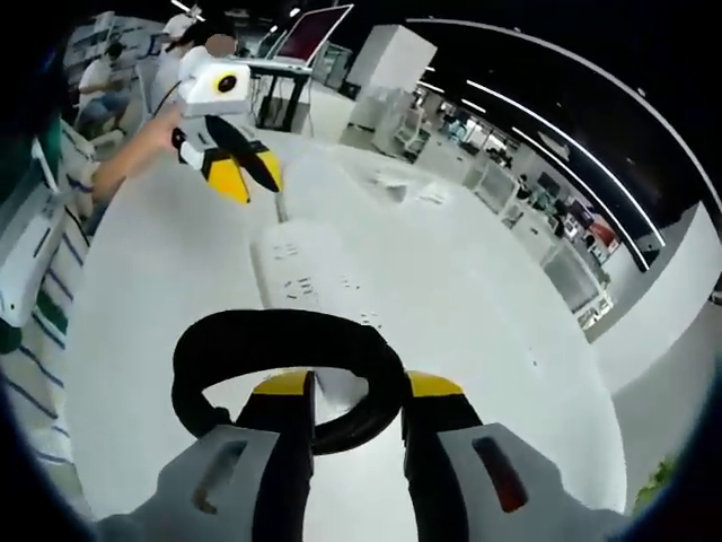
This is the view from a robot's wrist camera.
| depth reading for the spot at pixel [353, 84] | 3683 millimetres. |
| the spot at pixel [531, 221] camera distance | 1751 millimetres. |
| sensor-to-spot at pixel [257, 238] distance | 263 millimetres. |
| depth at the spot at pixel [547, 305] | 516 millimetres. |
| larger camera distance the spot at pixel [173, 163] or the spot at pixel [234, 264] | The spot at pixel [173, 163]. |
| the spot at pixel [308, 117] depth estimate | 1720 millimetres. |
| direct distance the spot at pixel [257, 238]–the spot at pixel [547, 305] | 710 millimetres. |
